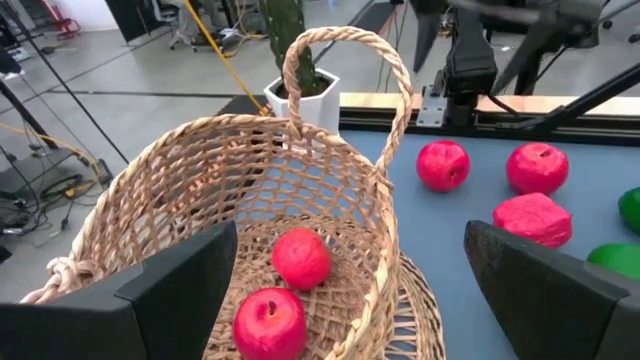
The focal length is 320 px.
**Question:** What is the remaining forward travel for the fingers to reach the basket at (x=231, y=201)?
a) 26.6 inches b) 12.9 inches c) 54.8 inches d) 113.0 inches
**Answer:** b) 12.9 inches

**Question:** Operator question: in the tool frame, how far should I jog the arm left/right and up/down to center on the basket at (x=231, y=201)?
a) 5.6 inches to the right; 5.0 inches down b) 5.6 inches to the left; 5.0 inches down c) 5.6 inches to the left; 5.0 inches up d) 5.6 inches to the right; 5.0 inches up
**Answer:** b) 5.6 inches to the left; 5.0 inches down

